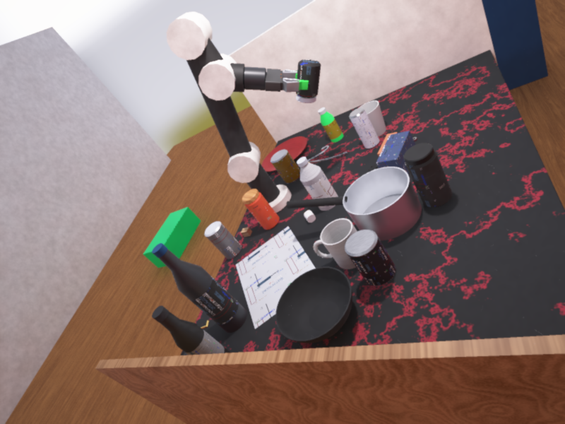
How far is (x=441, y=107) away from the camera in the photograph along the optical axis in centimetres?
115.7

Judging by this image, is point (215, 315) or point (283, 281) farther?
point (283, 281)

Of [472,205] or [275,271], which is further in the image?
[275,271]

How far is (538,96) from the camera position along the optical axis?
88.99 inches

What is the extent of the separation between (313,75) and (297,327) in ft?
2.21

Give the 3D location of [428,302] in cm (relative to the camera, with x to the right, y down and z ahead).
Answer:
(28.2, 17.4, 68.7)

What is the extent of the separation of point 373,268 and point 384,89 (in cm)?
95.2

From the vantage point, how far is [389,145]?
101.9 centimetres

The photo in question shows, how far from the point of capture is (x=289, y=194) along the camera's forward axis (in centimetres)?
125.4

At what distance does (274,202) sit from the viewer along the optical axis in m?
1.23

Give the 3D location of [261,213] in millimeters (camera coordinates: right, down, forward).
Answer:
(-67, 6, 1144)

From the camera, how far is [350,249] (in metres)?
0.74

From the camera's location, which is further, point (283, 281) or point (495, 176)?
point (283, 281)

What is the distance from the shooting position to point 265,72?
3.294ft

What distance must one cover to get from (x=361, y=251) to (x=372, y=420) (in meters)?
0.30

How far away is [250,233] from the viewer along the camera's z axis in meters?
1.23

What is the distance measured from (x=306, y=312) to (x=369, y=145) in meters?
0.63

